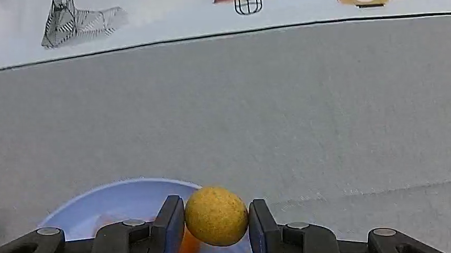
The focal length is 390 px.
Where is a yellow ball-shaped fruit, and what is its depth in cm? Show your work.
Location: (216, 216)
Edges: (216, 187), (216, 246)
Span in pixels = 246 − 187 = 59 px
True span ≈ 2.2 cm
Depth = focal length × true span / span in pixels = 390 × 2.2 / 59 = 14.5 cm
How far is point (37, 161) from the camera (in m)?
0.348
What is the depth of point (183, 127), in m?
0.345
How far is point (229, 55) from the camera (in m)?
0.398
